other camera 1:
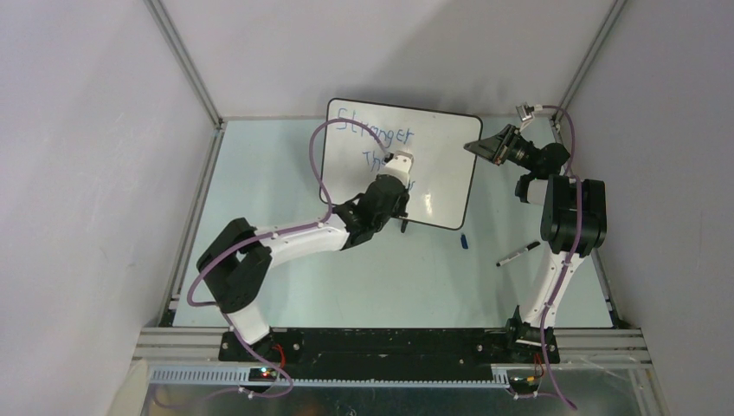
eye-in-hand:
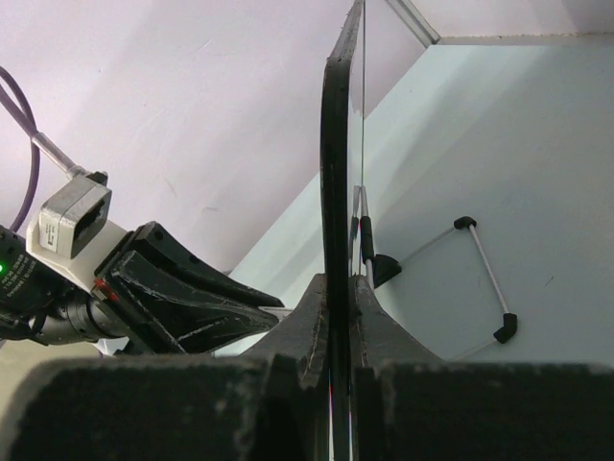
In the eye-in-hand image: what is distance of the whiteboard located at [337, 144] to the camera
~9.2cm

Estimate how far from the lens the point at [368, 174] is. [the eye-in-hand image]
~70.0cm

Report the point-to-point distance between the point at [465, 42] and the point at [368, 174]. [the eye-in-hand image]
~30.1cm

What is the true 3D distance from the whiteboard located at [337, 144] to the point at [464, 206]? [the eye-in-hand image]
~40.1cm

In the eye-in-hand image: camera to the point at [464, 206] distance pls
~45.4cm

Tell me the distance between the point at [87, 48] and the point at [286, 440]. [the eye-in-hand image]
~94.6cm

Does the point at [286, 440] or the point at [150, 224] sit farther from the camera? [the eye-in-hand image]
the point at [150, 224]

